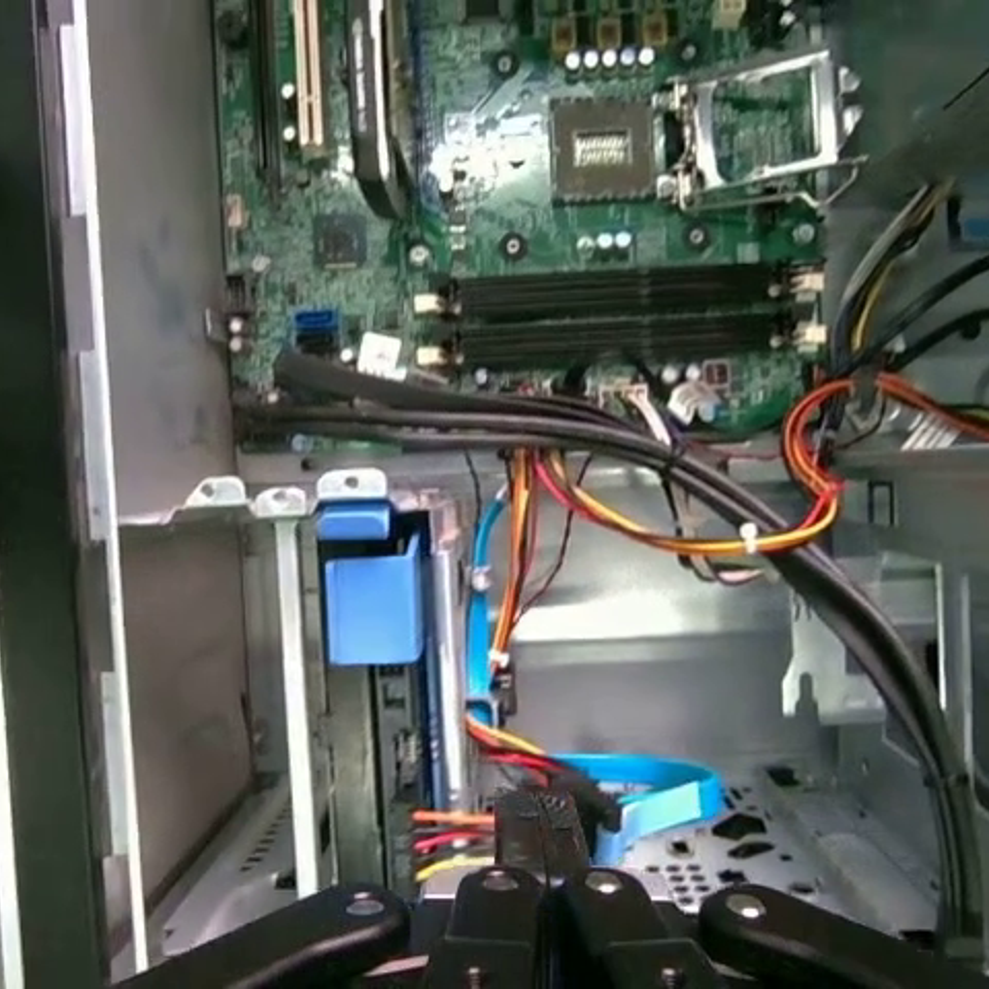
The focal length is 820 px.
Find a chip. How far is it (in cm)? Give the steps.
Location: (602, 139)
Endpoints: (553, 150), (654, 150)
Size in the image = 654 - 553 = 101 px
Physical size: about 4.1 cm
Distance = focal length * physical size / size in the image = 820 * 4.1 / 101 = 33.3 cm
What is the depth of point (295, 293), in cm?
33.7
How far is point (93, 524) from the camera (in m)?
0.19
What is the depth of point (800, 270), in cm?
31.9
